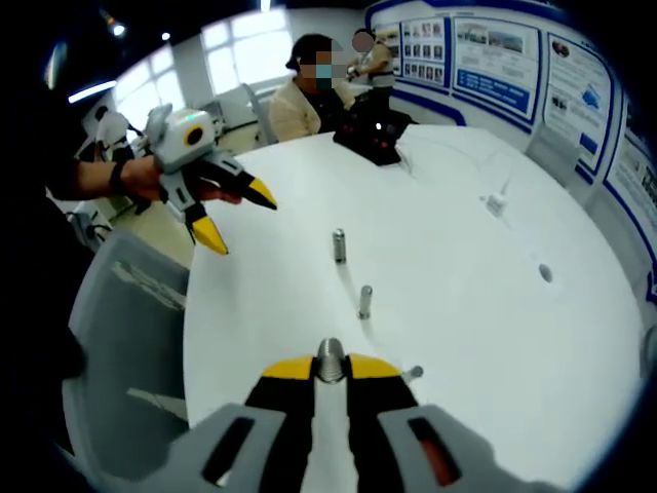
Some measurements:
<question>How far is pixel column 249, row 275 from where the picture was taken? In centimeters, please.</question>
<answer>It's 30 cm away.</answer>
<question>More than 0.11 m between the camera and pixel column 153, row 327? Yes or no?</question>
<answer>yes</answer>
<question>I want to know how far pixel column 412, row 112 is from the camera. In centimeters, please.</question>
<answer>Looks like 270 cm.</answer>
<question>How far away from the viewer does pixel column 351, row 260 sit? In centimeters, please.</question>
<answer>Approximately 30 cm.</answer>
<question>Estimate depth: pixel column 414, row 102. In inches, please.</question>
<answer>It's 99 in away.</answer>
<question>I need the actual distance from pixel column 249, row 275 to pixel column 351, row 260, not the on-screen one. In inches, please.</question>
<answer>About 6 in apart.</answer>
